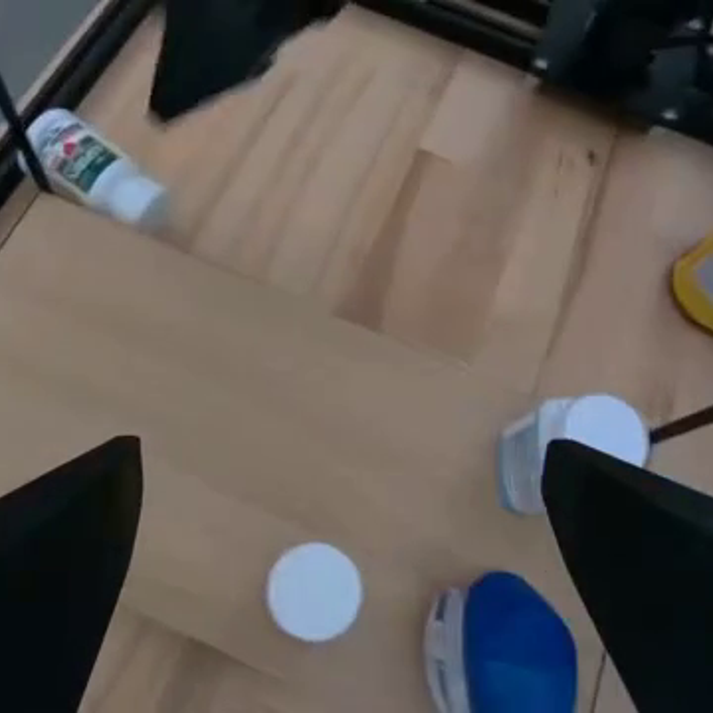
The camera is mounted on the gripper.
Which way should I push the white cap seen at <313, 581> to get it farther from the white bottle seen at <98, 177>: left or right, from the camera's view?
Right
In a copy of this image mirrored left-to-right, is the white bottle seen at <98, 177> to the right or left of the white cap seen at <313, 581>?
Right
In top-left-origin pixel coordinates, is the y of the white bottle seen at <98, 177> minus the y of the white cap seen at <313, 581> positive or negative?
Negative
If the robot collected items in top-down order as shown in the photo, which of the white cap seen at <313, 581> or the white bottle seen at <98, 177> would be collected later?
The white cap
